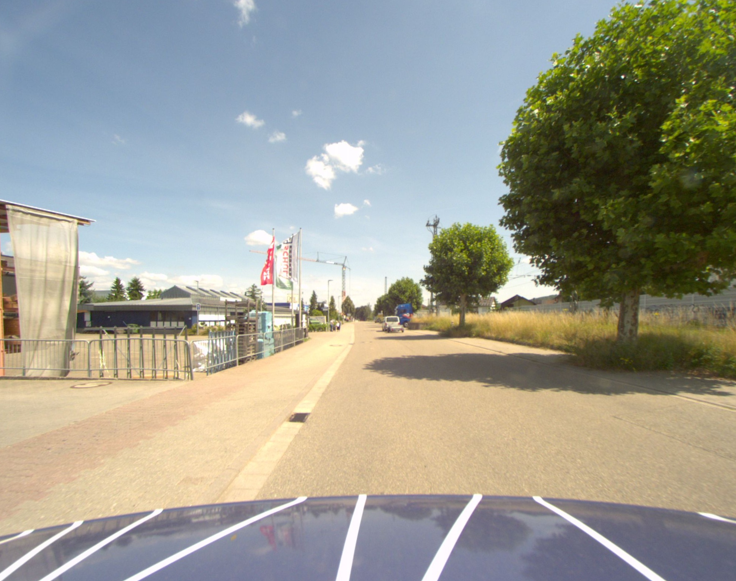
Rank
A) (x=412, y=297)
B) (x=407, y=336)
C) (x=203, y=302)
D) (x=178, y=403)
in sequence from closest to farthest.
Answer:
1. (x=178, y=403)
2. (x=407, y=336)
3. (x=203, y=302)
4. (x=412, y=297)

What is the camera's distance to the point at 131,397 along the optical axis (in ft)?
23.4

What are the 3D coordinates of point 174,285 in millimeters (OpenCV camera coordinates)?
(-31312, -581, 54924)

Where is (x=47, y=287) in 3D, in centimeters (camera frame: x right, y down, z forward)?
(-979, -5, 1031)

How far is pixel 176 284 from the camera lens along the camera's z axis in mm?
54965

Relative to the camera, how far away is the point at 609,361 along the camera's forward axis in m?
9.08

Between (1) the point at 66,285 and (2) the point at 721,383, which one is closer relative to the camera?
(2) the point at 721,383

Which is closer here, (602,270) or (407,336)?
(602,270)

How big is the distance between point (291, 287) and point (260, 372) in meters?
16.5

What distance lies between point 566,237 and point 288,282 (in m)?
19.9

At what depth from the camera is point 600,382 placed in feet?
27.9

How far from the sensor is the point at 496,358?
1385 centimetres

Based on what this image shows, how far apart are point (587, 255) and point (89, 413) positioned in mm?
11793

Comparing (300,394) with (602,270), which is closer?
(300,394)

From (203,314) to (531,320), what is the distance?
40.8m

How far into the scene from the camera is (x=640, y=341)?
1083 centimetres

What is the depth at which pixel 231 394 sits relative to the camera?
734 centimetres

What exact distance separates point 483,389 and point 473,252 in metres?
18.3

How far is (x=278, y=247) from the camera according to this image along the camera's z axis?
2664 centimetres

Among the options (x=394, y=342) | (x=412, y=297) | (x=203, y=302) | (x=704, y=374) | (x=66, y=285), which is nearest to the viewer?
(x=704, y=374)

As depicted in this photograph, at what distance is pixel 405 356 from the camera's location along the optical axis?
1512 cm

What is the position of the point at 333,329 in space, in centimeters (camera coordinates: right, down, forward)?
(-426, 494, 4206)

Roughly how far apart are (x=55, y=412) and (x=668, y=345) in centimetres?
1530
